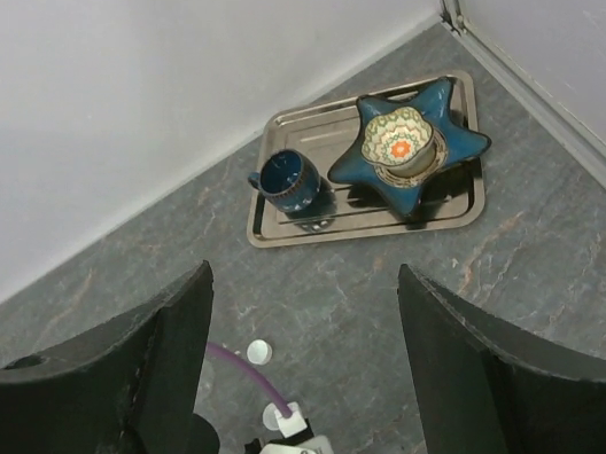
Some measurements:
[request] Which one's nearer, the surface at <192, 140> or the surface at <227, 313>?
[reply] The surface at <227, 313>.
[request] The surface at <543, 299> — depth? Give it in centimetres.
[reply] 48.0 cm.
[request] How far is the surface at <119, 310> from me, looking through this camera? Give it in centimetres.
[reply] 77.0 cm.
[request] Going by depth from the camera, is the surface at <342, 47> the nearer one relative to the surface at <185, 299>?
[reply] No.
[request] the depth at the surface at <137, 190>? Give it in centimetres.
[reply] 85.2 cm.
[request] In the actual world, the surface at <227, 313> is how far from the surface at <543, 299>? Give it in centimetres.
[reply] 41.6 cm.
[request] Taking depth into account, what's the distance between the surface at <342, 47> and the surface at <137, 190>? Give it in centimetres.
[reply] 46.0 cm.
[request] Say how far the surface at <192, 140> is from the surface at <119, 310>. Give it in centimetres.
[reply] 31.9 cm.
